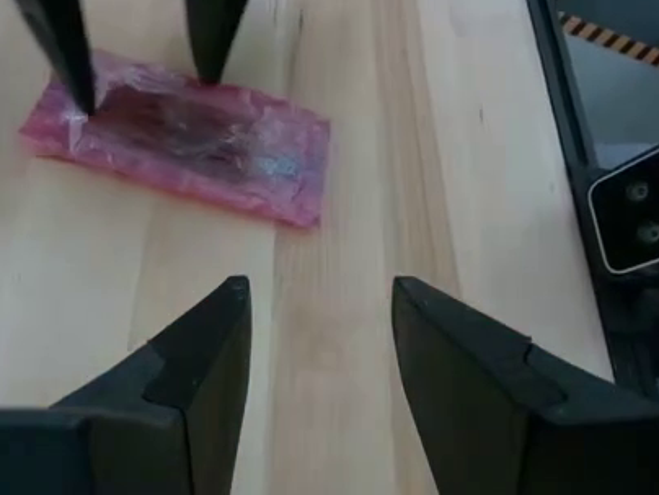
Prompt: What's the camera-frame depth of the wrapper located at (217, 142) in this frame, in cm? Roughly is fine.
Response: 20 cm.

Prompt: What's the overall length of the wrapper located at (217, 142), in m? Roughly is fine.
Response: 0.11 m.

